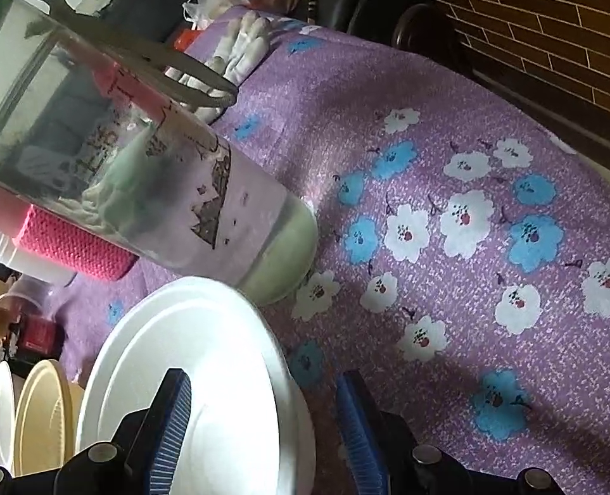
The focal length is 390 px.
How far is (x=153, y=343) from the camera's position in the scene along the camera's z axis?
0.574 ft

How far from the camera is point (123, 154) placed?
0.120 metres

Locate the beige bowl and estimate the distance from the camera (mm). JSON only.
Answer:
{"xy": [41, 417], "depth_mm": 268}

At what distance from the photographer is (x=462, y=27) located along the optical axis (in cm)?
84.9

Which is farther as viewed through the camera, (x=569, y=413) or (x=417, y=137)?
(x=417, y=137)

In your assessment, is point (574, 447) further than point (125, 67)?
No

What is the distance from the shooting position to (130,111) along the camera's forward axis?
118mm

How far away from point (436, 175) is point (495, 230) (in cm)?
3.9

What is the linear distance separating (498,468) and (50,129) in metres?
0.188

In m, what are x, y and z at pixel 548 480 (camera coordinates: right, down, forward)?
(0.056, 0.049, 0.062)

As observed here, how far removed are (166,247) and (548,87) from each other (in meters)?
0.960

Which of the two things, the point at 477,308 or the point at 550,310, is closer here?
the point at 550,310

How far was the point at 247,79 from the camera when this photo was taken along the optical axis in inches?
12.29

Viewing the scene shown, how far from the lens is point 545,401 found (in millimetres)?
103

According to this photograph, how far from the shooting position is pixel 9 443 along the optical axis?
1.049ft

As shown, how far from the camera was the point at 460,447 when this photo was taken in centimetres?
11.7

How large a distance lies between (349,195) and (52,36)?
0.491 feet

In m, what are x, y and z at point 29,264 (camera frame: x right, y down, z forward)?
(-0.315, 0.012, 0.367)
